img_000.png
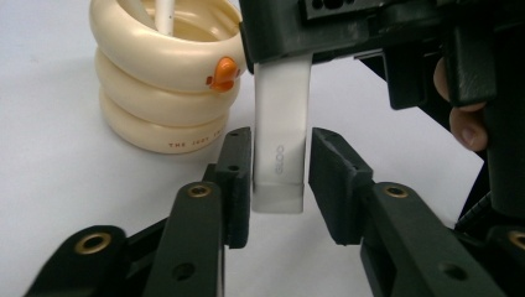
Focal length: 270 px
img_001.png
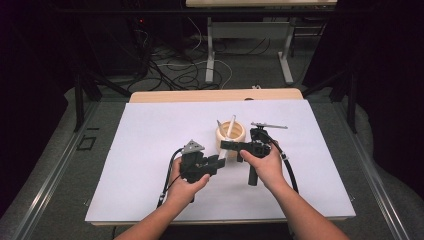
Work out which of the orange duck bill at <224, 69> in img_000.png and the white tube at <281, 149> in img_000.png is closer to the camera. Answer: The white tube
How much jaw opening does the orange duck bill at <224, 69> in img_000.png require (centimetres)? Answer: 1.2 cm
